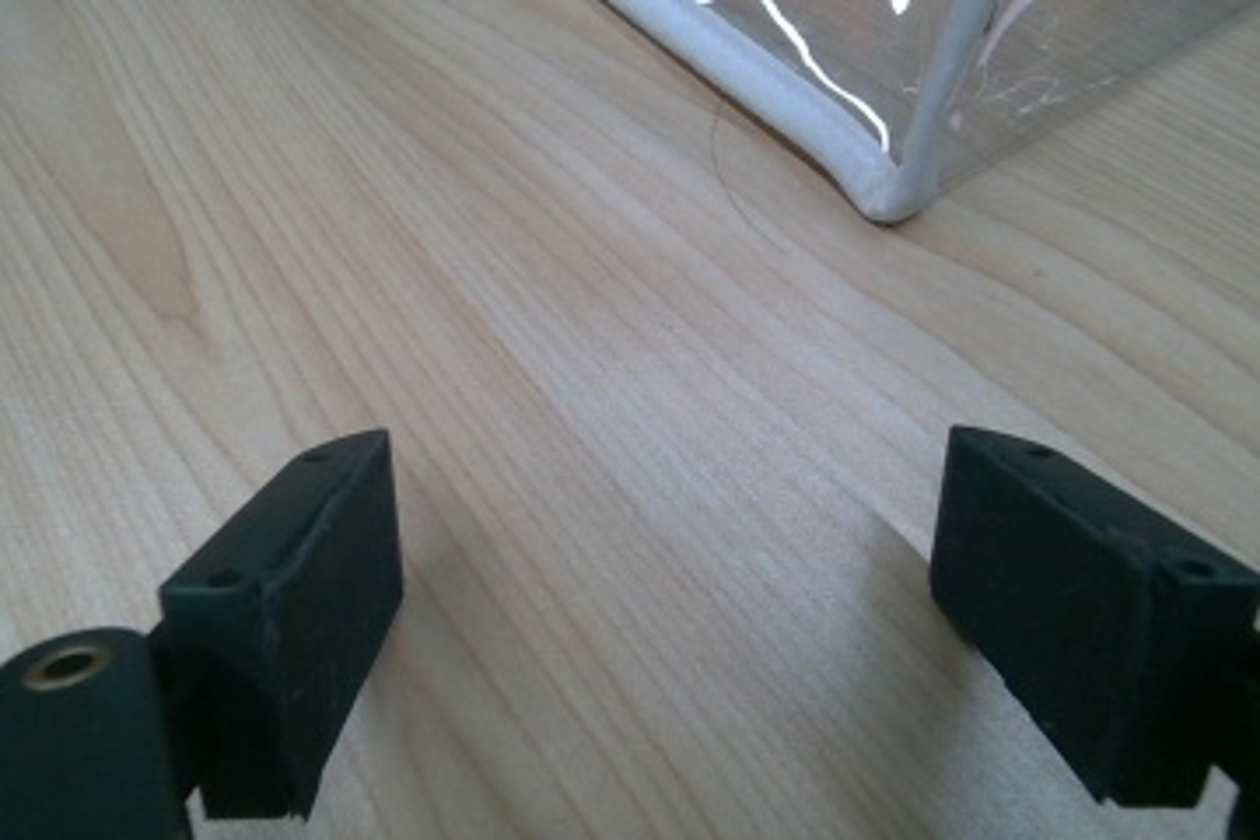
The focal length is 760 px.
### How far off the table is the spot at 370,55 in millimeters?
Its height is 0 millimetres.

